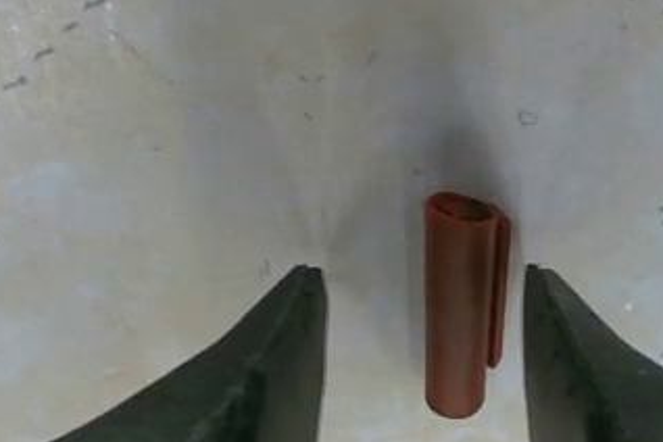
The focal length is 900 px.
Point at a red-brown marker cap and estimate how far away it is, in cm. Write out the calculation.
Pixel: (468, 230)
Edge pixels: (426, 305), (505, 305)
Apparent size = 505 - 426 = 79 px
Actual size: about 1.4 cm
Distance from the camera = focal length * actual size / apparent size = 900 * 1.4 / 79 = 15.9 cm
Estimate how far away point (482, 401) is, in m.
0.163
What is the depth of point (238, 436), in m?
0.082
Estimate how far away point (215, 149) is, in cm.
14.9
